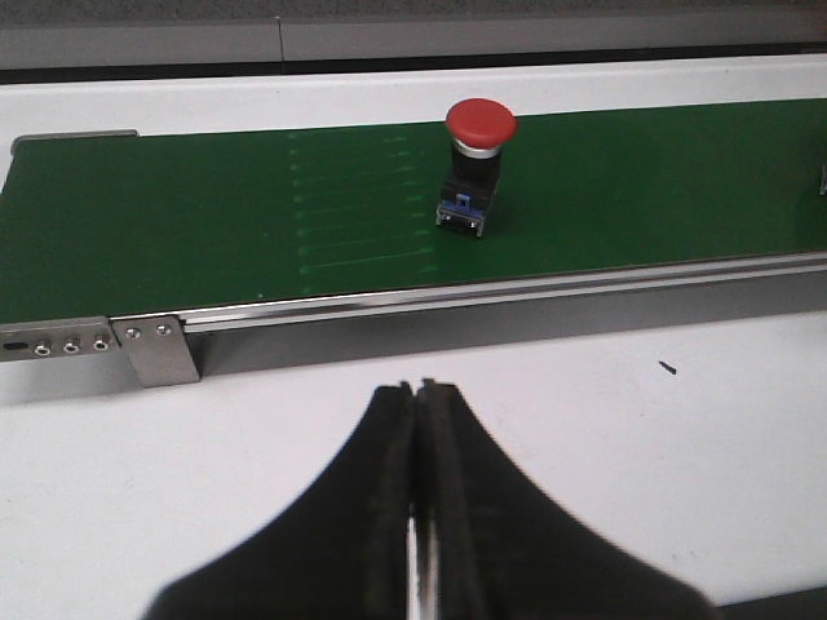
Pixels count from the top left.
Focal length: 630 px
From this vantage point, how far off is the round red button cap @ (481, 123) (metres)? 0.337
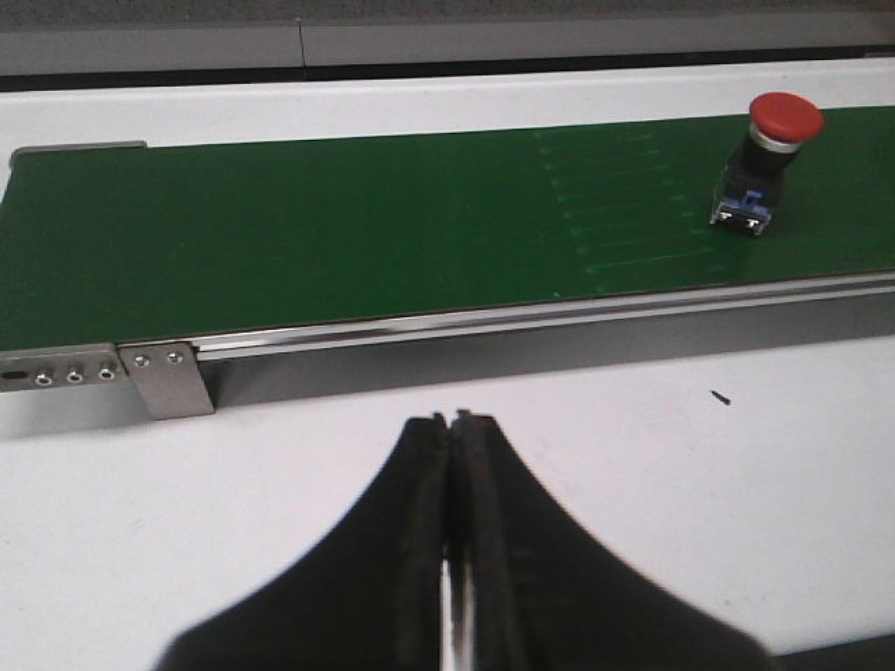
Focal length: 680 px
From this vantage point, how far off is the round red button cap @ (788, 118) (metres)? 0.370
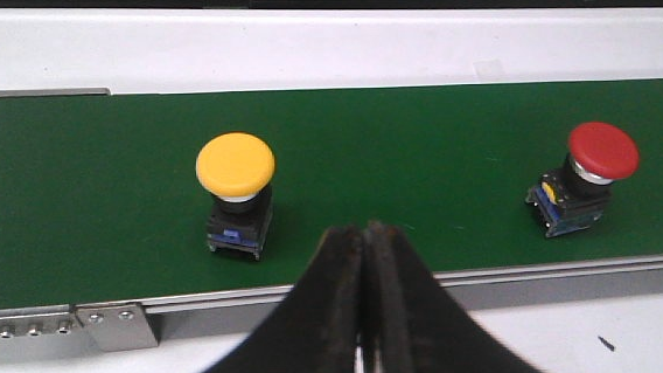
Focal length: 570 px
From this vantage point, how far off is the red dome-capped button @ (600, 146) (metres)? 0.327
